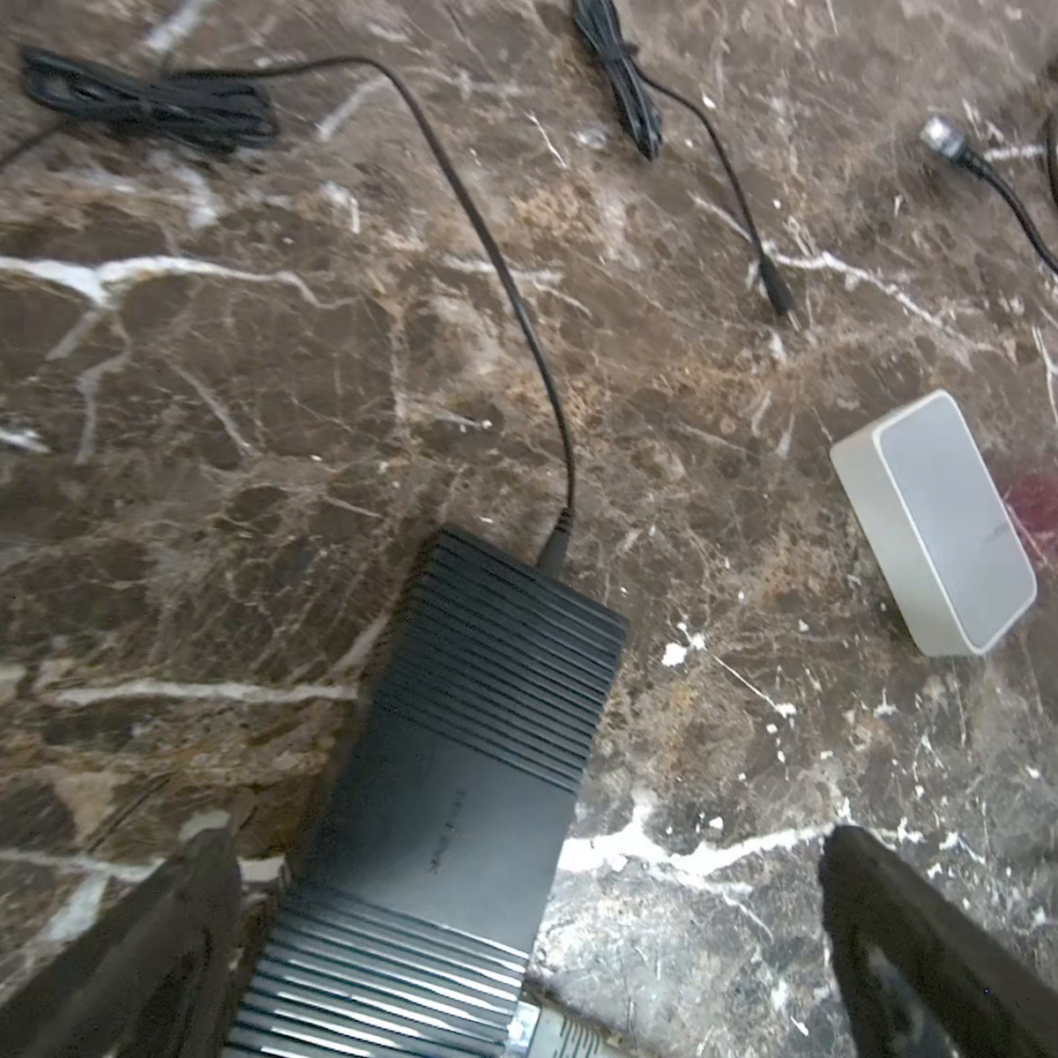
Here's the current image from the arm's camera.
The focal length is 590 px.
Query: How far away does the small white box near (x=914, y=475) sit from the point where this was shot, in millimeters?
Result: Its depth is about 263 millimeters.
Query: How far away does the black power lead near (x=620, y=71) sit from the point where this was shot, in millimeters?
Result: Its depth is about 255 millimeters.
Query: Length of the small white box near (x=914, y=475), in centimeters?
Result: It comes to about 10.6 centimeters.
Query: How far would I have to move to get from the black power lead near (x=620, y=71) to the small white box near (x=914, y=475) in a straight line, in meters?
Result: approx 0.209 meters
